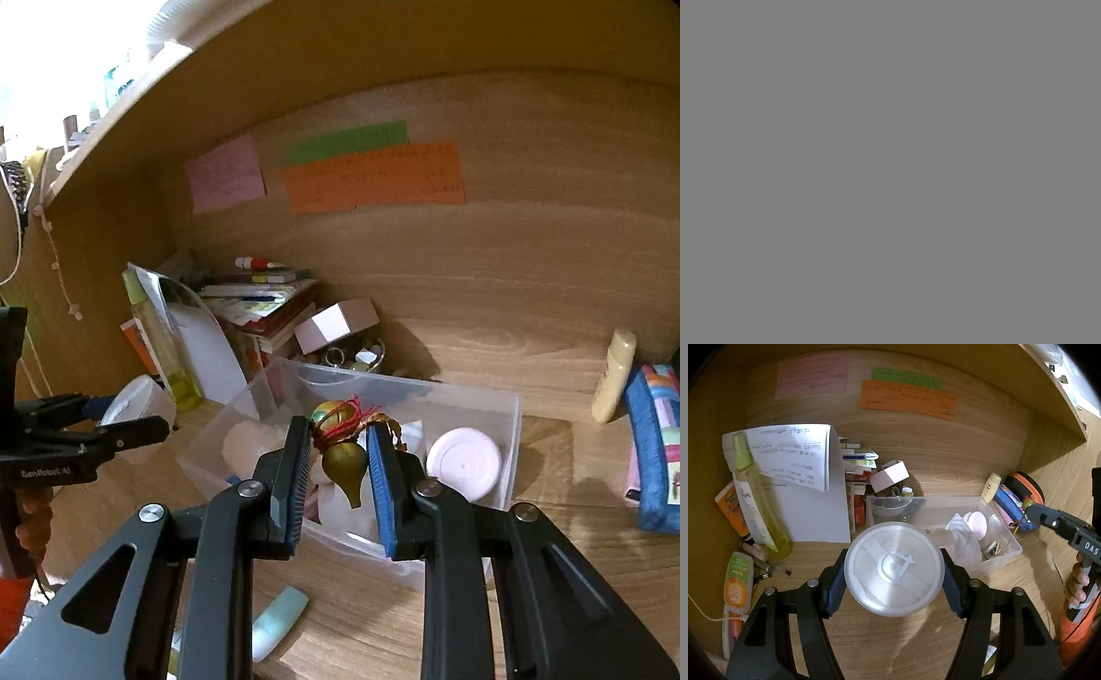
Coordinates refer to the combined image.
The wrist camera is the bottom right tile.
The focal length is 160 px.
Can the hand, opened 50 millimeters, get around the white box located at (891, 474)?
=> yes
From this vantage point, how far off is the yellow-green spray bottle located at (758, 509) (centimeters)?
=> 15.7
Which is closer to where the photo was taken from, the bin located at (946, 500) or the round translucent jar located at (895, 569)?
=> round translucent jar
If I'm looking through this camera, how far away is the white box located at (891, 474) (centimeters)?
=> 28.4
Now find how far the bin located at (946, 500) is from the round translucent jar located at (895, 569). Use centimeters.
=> 24.2
